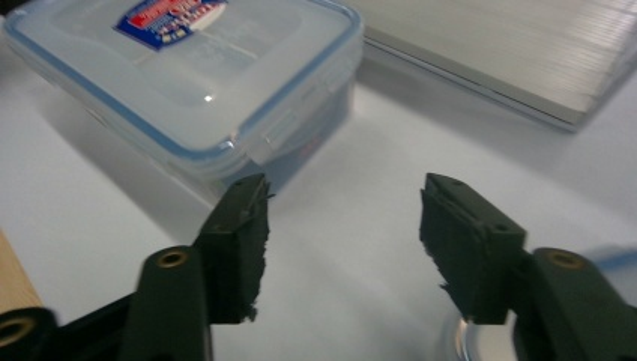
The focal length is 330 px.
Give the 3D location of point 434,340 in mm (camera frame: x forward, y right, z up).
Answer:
(146, 53, -72)

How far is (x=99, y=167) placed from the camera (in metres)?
0.215

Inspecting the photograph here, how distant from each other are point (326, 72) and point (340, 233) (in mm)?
83

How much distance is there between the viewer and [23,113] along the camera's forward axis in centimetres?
24.9

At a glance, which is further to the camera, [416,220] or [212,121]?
[416,220]

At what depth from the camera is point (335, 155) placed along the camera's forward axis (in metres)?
0.206

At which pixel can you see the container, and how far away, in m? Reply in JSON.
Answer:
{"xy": [187, 83], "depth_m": 0.150}

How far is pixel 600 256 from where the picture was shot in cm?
15.9

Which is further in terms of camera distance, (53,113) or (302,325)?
(53,113)

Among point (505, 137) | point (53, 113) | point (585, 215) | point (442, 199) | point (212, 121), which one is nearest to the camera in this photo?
point (442, 199)

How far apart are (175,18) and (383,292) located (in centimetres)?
17.9

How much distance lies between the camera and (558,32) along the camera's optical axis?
0.749 ft

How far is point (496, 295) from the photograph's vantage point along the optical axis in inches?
2.85

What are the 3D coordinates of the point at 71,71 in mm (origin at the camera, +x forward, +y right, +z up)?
(164, -125, 55)

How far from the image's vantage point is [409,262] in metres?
0.166

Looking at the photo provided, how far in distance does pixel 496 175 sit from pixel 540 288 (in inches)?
5.67

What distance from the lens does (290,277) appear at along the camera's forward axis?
167 millimetres

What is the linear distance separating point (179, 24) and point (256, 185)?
128 mm
